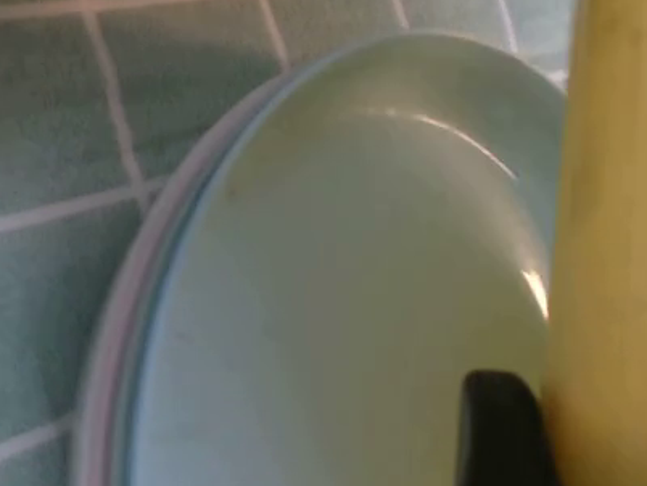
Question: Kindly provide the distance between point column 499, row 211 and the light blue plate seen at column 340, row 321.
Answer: About 6.8cm.

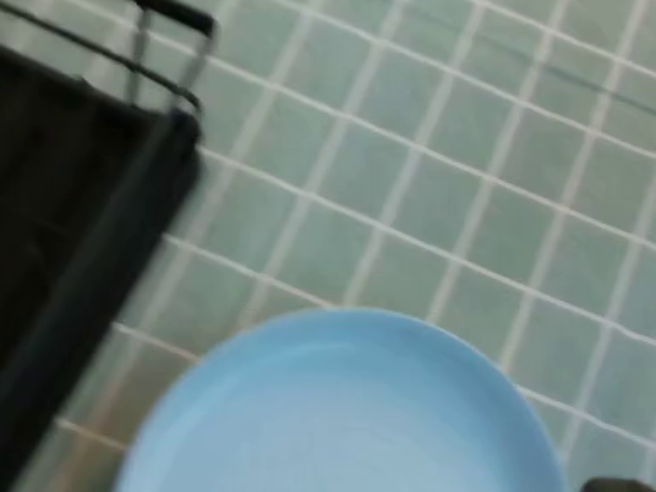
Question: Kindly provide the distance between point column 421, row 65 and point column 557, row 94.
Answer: About 7.2cm.

